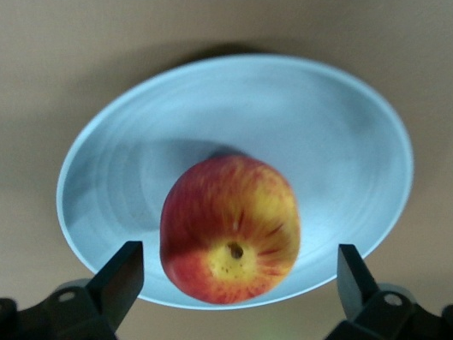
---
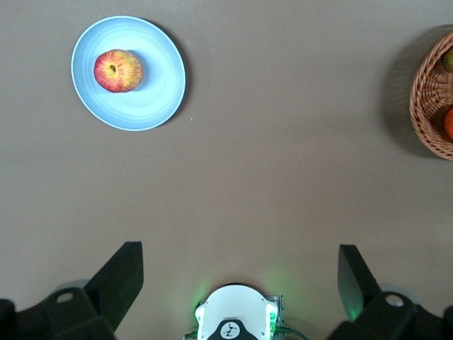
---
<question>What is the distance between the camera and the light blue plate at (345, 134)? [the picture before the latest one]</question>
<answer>19.0 cm</answer>
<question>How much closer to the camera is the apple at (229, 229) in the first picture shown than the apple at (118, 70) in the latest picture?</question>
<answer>39.1 cm</answer>
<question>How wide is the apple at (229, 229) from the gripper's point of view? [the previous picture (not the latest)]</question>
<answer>6.5 cm</answer>
